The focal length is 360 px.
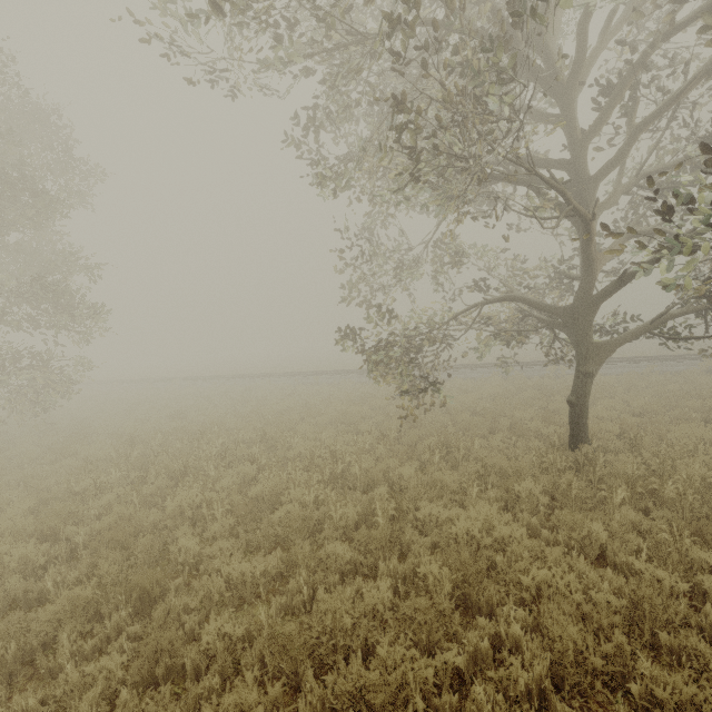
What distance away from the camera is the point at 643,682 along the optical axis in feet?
10.5

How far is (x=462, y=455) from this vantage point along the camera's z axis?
8461mm

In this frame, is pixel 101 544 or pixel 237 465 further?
pixel 237 465

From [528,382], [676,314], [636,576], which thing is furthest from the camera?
[528,382]

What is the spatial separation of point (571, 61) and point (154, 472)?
1457 centimetres

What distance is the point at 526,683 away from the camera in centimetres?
323

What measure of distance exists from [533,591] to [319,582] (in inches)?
104

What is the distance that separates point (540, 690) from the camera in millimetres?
3314

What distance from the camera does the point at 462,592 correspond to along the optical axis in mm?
4578

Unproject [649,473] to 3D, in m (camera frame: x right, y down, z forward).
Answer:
(5.80, 2.32, 7.04)

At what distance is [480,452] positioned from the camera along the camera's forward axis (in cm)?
871

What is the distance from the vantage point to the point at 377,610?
4375mm

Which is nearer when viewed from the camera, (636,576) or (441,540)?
(636,576)

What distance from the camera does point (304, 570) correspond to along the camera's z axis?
4746 mm

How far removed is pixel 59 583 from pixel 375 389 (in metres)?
15.7

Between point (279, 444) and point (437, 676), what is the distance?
7188mm

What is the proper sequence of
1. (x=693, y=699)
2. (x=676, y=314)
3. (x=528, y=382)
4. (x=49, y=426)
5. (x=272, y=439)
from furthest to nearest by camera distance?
(x=528, y=382) > (x=49, y=426) > (x=272, y=439) > (x=676, y=314) > (x=693, y=699)

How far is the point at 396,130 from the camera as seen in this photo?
5.30m

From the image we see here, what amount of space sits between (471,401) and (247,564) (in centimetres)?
1099

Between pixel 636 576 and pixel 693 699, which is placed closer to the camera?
pixel 693 699

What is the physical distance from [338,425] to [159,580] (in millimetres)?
8588

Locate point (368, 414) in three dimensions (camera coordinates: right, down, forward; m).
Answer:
(0.49, 2.24, 13.66)
